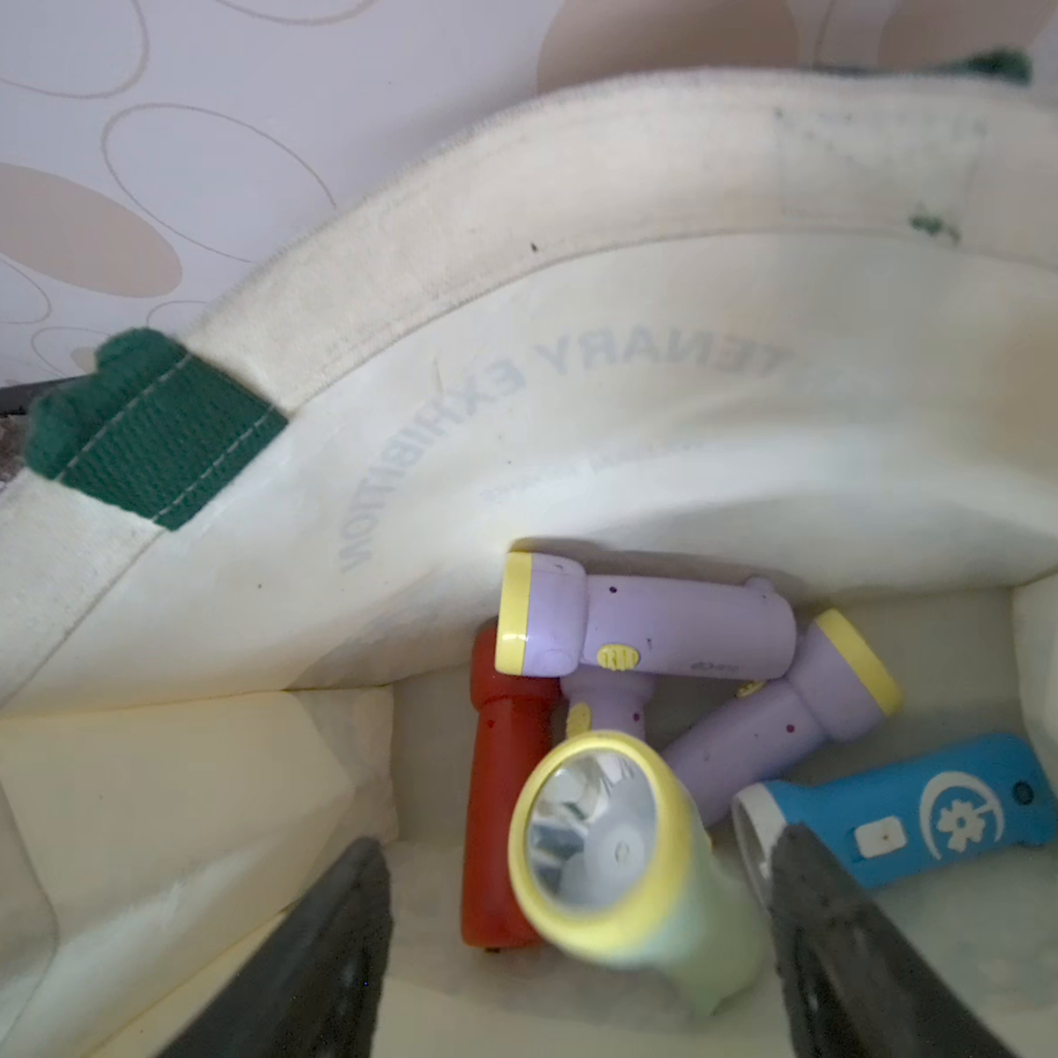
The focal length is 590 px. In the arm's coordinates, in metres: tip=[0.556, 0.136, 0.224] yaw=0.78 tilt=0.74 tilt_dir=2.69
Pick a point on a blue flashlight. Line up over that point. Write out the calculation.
Blue flashlight: pixel (928, 814)
Going straight down, the gripper lands at: (697, 743)
Offset right in the picture ≈ 0.085 m
Offset up in the picture ≈ -0.019 m
Picture right, in the arm's axes = (cos(yaw), sin(yaw)) = (cos(0.78), sin(0.78)) = (0.711, 0.703)
Picture up, in the arm's axes = (-sin(yaw), cos(yaw)) = (-0.703, 0.711)
Move = offset right × picture right + offset up × picture up = 0.085 × (0.711, 0.703) + (-0.019) × (-0.703, 0.711) = (0.074, 0.046) m
Goal = tip + move = (0.556, 0.136) + (0.074, 0.046) = (0.630, 0.182) m
Length of the move = √(0.074² + 0.046²) = 0.087 m
Lined up before moving (within 0.02 m)? 0.087 ≥ 0.02, so no
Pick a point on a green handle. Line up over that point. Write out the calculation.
Green handle: pixel (149, 430)
Going straight down, the gripper lands at: (697, 743)
Offset right in the picture ≈ -0.092 m
Offset up in the picture ≈ 0.074 m
Picture right, in the arm's axes = (cos(yaw), sin(yaw)) = (cos(0.78), sin(0.78)) = (0.711, 0.703)
Picture up, in the arm's axes = (-sin(yaw), cos(yaw)) = (-0.703, 0.711)
Move = offset right × picture right + offset up × picture up = -0.092 × (0.711, 0.703) + 0.074 × (-0.703, 0.711) = (-0.117, -0.012) m
Goal = tip + move = (0.556, 0.136) + (-0.117, -0.012) = (0.439, 0.124) m
Length of the move = √((-0.117)² + (-0.012)²) = 0.118 m
Lined up before moving (within 0.02 m)? 0.118 ≥ 0.02, so no
